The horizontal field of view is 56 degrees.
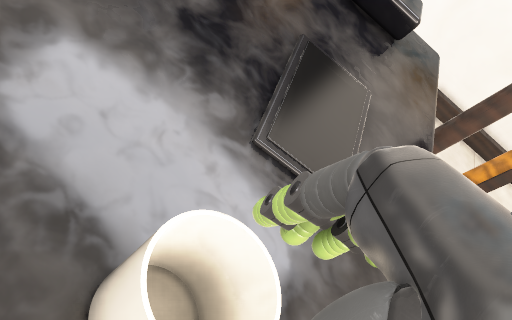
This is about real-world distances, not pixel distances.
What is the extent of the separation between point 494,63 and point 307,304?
2129 millimetres

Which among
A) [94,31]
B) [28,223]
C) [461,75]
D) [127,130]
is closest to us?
[28,223]

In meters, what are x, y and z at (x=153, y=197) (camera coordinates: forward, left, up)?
(0.370, 0.079, -0.029)

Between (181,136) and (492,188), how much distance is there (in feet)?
3.69

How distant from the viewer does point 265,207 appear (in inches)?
8.06

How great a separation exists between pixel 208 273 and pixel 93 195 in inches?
3.94

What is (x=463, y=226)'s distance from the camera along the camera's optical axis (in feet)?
0.32

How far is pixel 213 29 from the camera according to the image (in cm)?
50.2

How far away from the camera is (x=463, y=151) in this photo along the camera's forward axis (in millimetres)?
2429

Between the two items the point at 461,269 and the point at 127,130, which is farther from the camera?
the point at 127,130

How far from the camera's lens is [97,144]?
1.192 ft

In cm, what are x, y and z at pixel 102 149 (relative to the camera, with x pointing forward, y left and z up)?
(36.4, 11.6, 0.8)

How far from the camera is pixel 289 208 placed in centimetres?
18.3

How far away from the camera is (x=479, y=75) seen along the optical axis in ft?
7.36

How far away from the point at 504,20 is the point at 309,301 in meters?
2.04

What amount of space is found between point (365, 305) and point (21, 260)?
26.3 cm

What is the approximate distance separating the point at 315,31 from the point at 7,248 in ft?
1.48

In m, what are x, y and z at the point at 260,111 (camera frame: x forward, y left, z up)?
(0.486, -0.005, 0.049)

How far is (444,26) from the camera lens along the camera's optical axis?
2132 millimetres

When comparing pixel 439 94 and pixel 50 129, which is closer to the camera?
pixel 50 129

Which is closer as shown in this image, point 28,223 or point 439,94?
point 28,223

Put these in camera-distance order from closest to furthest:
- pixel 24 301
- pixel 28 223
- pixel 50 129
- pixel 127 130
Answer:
pixel 24 301, pixel 28 223, pixel 50 129, pixel 127 130

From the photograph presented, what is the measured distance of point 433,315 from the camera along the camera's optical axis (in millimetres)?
84
